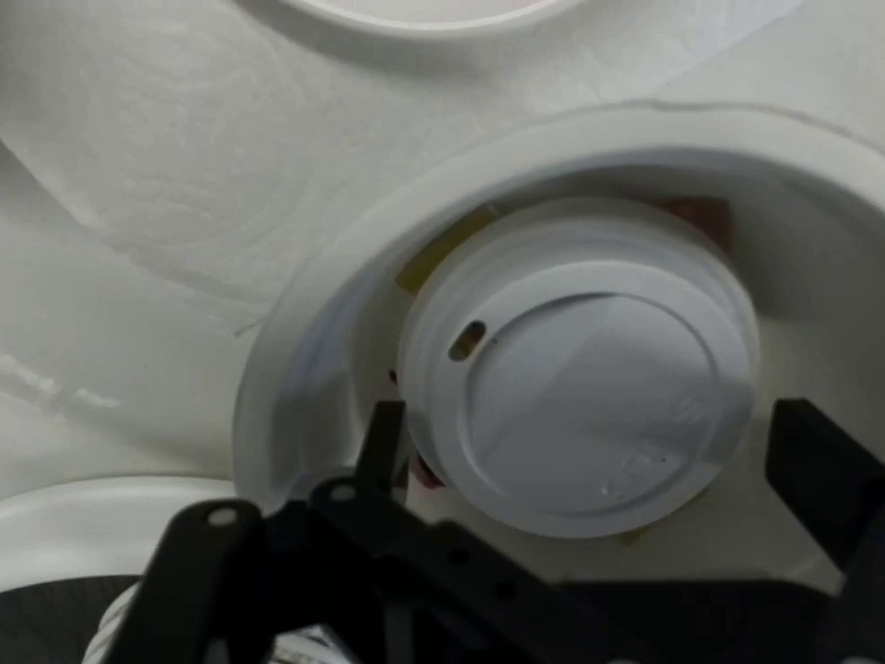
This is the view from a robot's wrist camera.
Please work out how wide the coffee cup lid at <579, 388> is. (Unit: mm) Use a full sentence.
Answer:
Width-wise, the coffee cup lid at <579, 388> comes in at 83 mm.
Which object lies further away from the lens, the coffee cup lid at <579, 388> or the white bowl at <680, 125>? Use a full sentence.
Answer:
Of the coffee cup lid at <579, 388> and the white bowl at <680, 125>, the more remote from the camera is the coffee cup lid.
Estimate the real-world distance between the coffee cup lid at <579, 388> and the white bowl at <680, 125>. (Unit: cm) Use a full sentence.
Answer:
The distance of the coffee cup lid at <579, 388> from the white bowl at <680, 125> is about 7.0 cm.
